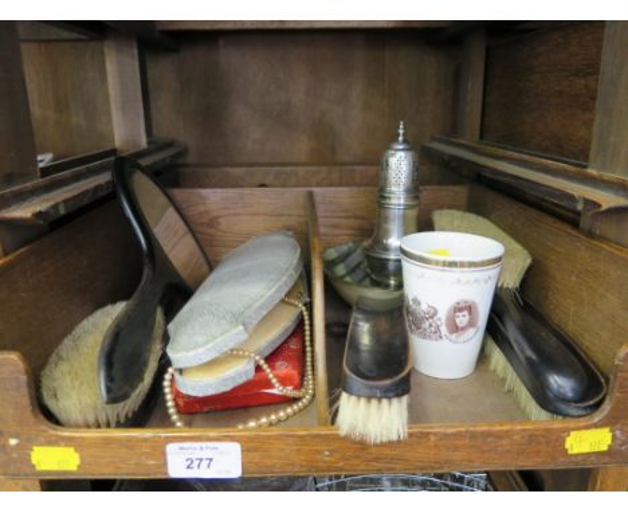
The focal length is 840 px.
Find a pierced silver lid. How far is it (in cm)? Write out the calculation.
Pixel: (400, 169)
Endpoints: (400, 121), (401, 202)
Span in the image = √((401 - 400)² + (202 - 121)²) = 81 px
Real span ≈ 8.3 cm
Distance from the camera = focal length · real span / span in the image = 840 · 8.3 / 81 = 86.1 cm
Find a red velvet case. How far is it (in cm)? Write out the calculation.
Pixel: (256, 384)
Endpoints: (180, 412), (302, 359)
Span in the image = √((302 - 180)² + (412 - 359)²) = 133 px
Real span ≈ 11.7 cm
Distance from the camera = focal length · real span / span in the image = 840 · 11.7 / 133 = 73.9 cm
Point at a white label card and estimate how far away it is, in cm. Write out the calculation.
Pixel: (204, 459)
Endpoints: (167, 459), (240, 461)
Span in the image = √((240 - 167)² + (461 - 459)²) = 73 px
Real span ≈ 5.8 cm
Distance from the camera = focal length · real span / span in the image = 840 · 5.8 / 73 = 66.7 cm
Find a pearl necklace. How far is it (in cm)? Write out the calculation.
Pixel: (279, 388)
Endpoints: (169, 415), (311, 364)
Span in the image = √((311 - 169)² + (415 - 364)²) = 151 px
Real span ≈ 13.4 cm
Distance from the camera = focal length · real span / span in the image = 840 · 13.4 / 151 = 74.5 cm
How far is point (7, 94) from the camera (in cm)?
71.2
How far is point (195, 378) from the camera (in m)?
0.697
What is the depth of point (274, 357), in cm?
75.9
